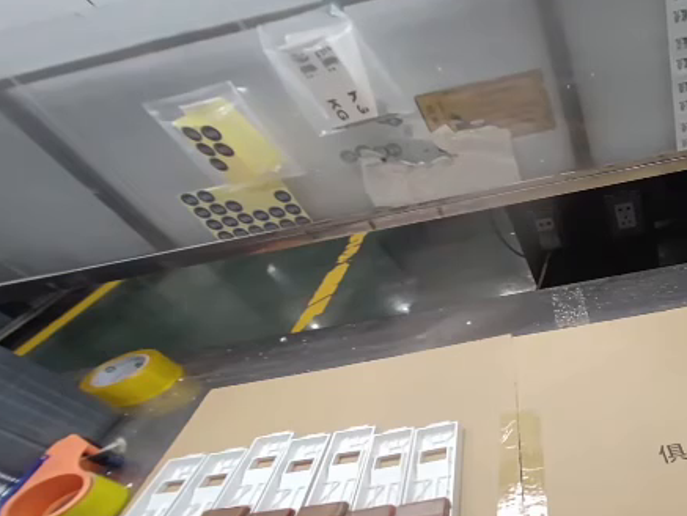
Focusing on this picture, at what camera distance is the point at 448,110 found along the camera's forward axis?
0.64 metres

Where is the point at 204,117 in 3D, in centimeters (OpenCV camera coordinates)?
(-12.0, -17.8, 67.4)

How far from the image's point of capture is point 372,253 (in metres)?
2.73

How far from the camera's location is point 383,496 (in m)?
0.46

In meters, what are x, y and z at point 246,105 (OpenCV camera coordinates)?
(-0.080, -0.200, 0.673)

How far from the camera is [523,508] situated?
1.199 feet

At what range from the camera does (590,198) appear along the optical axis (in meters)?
0.90

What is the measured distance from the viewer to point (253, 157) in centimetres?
69.8

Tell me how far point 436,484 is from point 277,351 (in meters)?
0.48

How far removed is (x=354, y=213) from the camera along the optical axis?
0.74 m

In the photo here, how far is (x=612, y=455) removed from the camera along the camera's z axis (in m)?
0.38

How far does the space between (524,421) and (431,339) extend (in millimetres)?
268

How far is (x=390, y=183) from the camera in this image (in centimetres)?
69.5

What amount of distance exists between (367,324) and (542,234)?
1.348ft

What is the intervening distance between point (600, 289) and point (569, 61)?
353mm

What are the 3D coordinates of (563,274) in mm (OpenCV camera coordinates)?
(431, 21, 999)
